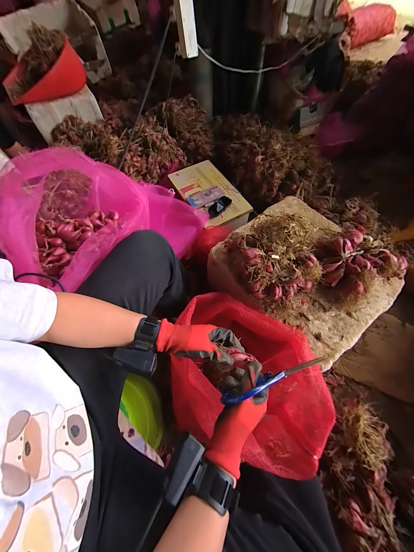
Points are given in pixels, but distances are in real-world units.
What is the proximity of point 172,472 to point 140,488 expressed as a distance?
0.458ft

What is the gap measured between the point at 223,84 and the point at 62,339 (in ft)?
5.221

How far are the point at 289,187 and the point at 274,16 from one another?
2.822 feet

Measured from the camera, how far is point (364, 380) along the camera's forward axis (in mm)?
726

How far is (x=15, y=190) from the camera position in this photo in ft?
1.137

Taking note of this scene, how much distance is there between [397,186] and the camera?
1116mm

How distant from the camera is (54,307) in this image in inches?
11.80

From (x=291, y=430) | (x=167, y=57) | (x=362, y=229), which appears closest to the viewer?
(x=291, y=430)

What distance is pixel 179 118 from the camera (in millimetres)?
1155

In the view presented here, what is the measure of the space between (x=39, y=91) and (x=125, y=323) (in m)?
1.554

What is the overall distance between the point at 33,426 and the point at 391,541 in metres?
0.904

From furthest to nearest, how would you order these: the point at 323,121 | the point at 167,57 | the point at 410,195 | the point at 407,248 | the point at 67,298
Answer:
1. the point at 167,57
2. the point at 323,121
3. the point at 410,195
4. the point at 407,248
5. the point at 67,298

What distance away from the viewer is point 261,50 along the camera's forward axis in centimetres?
113.4

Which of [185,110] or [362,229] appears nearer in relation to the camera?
[362,229]

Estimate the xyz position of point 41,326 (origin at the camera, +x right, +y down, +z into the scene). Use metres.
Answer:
(-0.239, 0.072, 0.283)

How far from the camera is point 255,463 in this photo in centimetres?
37.5

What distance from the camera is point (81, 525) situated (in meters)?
0.230

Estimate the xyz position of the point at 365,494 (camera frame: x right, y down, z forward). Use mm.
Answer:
(447, 614, 551)

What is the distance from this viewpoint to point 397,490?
0.560 m

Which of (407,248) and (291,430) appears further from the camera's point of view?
(407,248)

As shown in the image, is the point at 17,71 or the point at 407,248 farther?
the point at 17,71

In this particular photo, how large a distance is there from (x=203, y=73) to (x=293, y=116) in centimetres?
63.0

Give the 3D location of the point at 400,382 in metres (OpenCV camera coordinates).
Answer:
(0.709, 0.388, 0.715)
